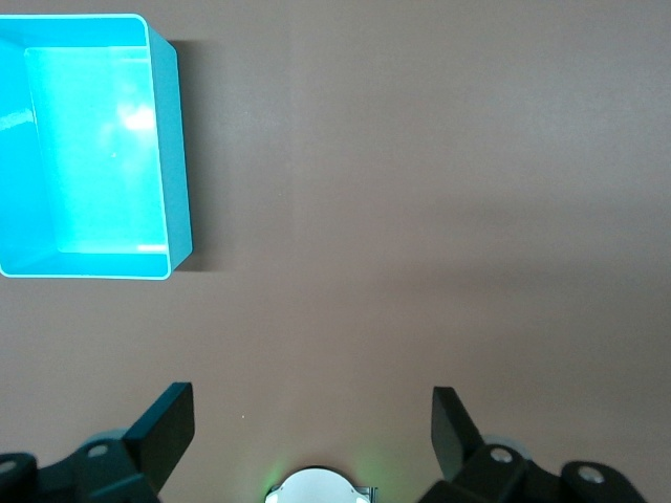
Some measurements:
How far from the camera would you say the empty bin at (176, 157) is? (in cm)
57.2 centimeters
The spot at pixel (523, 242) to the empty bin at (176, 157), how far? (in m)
0.523 meters
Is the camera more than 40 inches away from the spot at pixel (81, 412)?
no
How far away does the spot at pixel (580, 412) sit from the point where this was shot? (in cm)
67.5 centimeters
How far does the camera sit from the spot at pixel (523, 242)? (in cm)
61.0 centimeters
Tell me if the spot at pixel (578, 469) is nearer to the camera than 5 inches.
yes
